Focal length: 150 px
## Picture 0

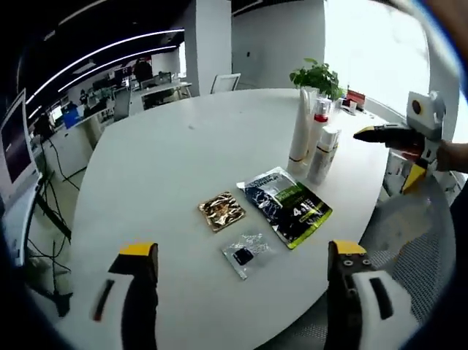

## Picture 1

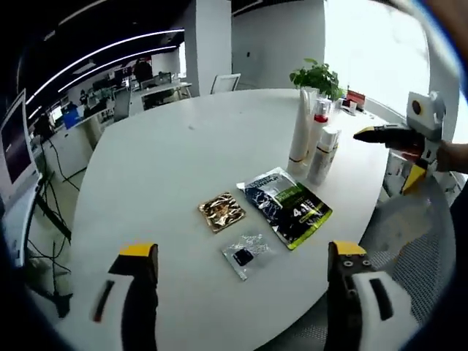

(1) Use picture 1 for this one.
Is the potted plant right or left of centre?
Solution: right
